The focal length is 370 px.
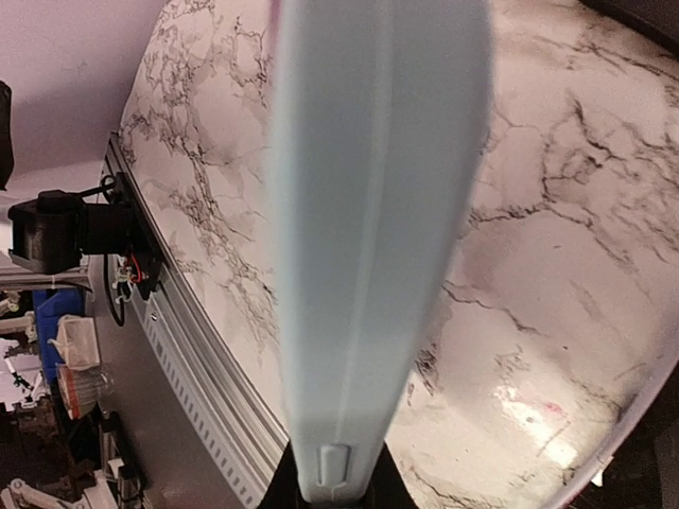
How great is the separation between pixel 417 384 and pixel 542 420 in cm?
6.3

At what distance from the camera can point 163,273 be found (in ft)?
1.153

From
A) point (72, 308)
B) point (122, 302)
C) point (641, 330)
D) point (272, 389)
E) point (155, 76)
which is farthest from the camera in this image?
point (72, 308)

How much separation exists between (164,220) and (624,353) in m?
0.378

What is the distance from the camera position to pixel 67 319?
1.851ft

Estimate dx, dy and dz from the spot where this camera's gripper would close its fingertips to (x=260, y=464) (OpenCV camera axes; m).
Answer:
(-0.057, 0.118, 0.162)

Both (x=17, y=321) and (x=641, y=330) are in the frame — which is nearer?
(x=641, y=330)

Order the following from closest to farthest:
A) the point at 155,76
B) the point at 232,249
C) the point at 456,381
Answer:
the point at 456,381, the point at 232,249, the point at 155,76

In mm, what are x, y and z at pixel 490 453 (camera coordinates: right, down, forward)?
(73, 92, 140)

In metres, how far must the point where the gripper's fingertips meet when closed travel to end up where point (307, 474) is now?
0.038

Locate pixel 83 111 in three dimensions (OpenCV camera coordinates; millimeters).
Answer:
(-399, -226, 467)

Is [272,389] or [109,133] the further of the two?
[109,133]

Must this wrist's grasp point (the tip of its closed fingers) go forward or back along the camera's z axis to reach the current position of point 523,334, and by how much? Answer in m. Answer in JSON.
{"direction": "forward", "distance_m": 0.040}

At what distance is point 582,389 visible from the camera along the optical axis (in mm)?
115

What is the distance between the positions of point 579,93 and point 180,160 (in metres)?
0.322

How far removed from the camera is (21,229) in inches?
11.37

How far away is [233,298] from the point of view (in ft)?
0.865

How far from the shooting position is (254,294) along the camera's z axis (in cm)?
24.8

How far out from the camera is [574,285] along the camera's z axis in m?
0.120

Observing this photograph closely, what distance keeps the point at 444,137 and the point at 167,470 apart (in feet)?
1.748

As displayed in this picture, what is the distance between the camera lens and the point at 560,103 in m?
0.120

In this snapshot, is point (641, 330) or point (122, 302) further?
point (122, 302)

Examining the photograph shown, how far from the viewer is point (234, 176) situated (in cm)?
26.1

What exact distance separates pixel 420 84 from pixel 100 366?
2.414 feet

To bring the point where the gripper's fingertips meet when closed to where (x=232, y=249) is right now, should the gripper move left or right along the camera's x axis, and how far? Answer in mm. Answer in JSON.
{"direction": "left", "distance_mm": 73}

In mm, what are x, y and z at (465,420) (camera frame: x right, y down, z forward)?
(62, 78, 149)

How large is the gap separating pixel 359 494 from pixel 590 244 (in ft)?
0.393
